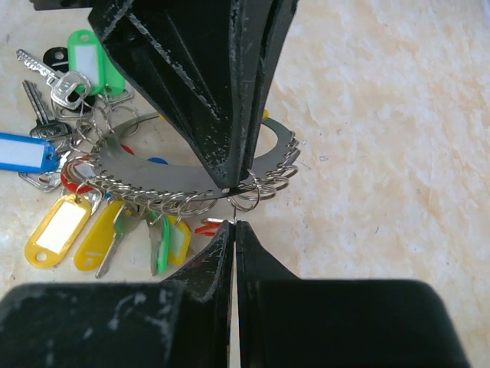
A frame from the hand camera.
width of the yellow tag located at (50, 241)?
2.2 centimetres

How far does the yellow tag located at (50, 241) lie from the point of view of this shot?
18.4 centimetres

